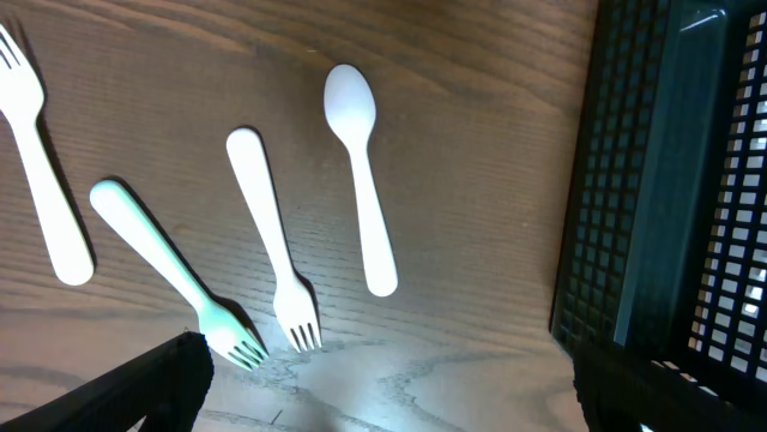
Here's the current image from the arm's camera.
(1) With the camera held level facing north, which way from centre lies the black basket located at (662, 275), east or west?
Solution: east
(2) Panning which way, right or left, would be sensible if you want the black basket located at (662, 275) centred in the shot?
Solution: right
